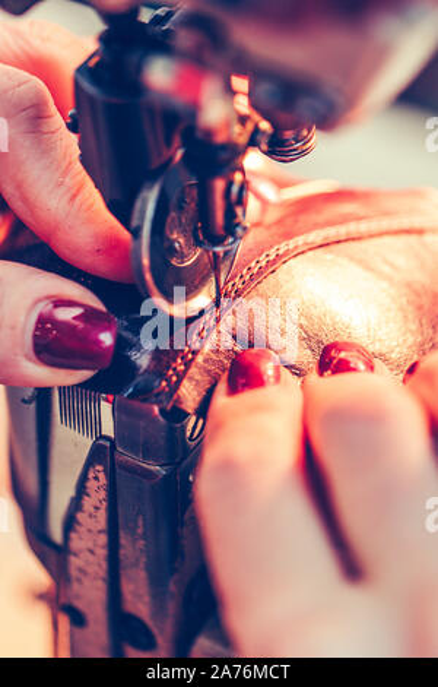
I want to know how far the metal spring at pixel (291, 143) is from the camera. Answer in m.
0.20 m

